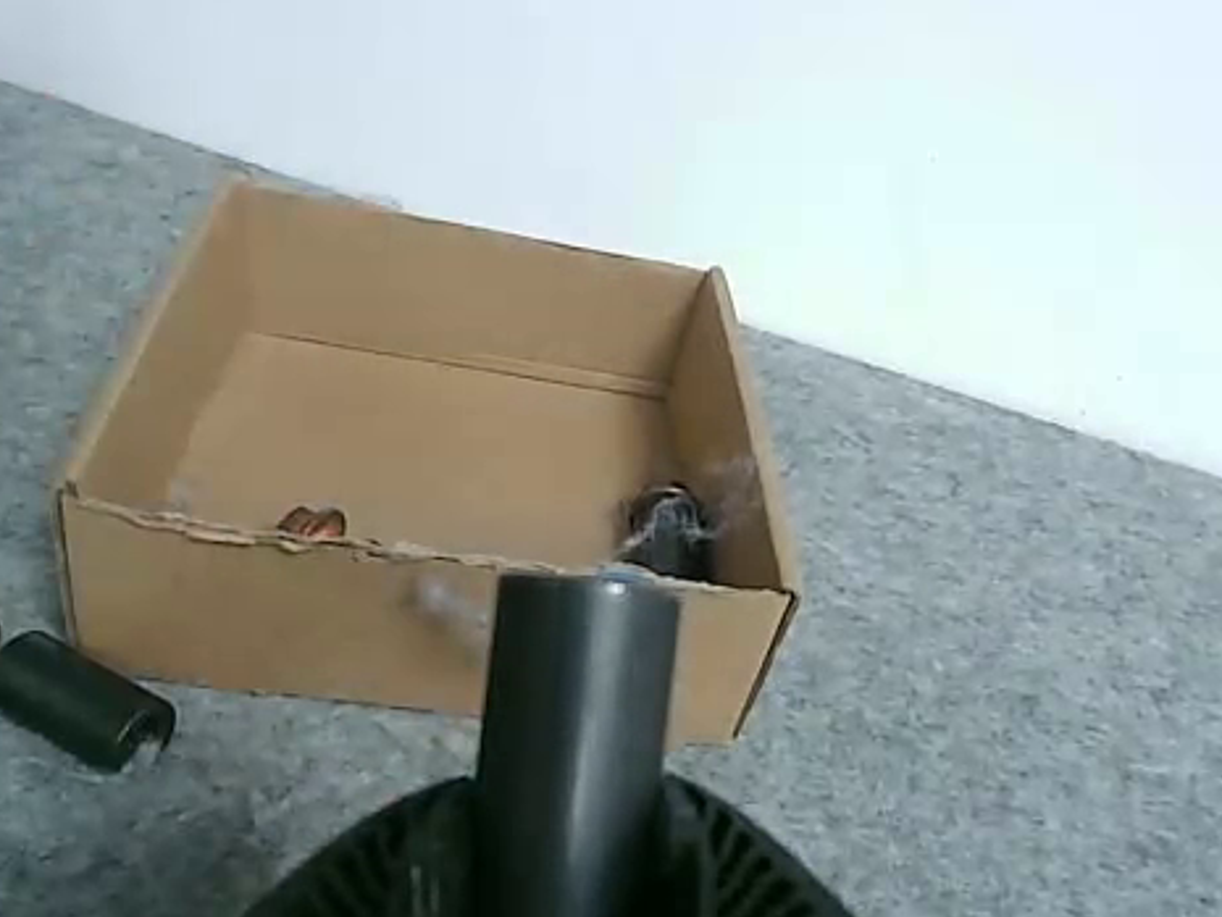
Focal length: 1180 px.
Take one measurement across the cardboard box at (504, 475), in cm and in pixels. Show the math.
Real span ~ 15.1 cm
Edge pixels: (88, 414), (783, 517)
Span in the image = sqrt((783 - 88)**2 + (517 - 414)**2) = 703 px
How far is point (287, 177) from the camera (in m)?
0.466
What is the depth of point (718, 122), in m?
0.422
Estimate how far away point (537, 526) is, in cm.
33.1
